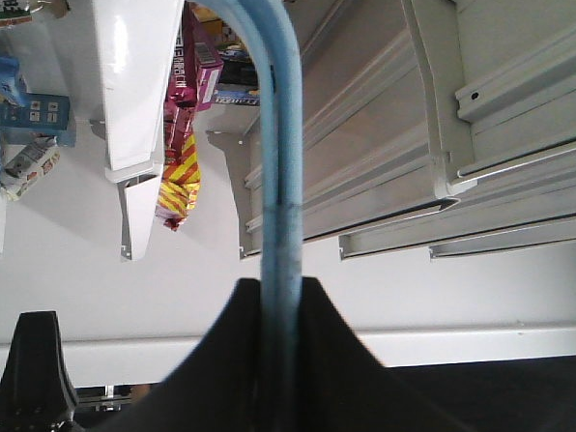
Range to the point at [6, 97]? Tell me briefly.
Looks like 0.877 m.
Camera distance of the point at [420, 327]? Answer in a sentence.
The depth is 1.538 m.
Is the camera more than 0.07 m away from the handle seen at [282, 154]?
Yes.
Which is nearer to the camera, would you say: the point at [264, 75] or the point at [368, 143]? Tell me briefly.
Closer: the point at [264, 75]
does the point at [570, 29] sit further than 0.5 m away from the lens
No.
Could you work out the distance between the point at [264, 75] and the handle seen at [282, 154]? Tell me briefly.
0.016 m or so.
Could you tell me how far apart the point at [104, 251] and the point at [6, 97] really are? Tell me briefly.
Estimated: 0.485 m.
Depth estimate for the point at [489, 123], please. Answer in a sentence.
It's about 0.432 m away.
